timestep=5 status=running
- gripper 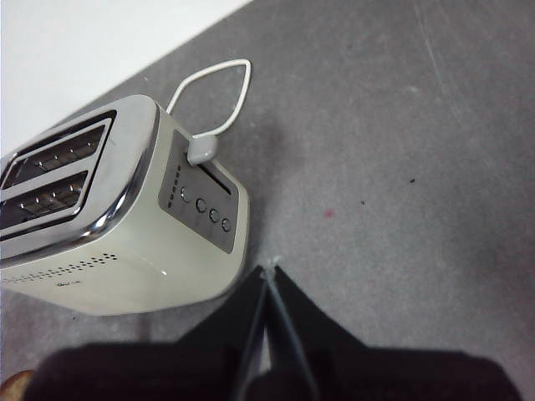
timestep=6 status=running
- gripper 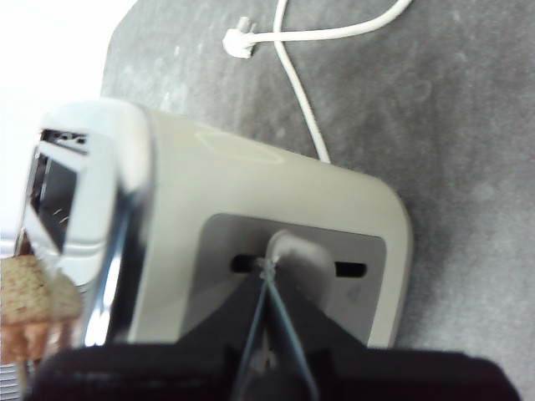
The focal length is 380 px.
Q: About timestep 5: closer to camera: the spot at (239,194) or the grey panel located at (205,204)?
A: The grey panel located at (205,204).
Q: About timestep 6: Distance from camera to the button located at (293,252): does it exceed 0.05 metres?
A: Yes.
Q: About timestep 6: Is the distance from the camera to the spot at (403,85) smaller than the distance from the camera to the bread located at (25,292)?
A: No.
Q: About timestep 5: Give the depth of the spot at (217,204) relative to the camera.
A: 0.37 metres.
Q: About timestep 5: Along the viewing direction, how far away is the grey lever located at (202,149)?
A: 0.33 metres.
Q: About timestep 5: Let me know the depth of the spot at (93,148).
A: 0.36 metres.
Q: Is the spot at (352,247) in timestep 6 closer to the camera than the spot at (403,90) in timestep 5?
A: Yes.
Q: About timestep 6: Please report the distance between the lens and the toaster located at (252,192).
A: 0.14 metres.
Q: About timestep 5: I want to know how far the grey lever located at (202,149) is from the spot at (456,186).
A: 0.23 metres.
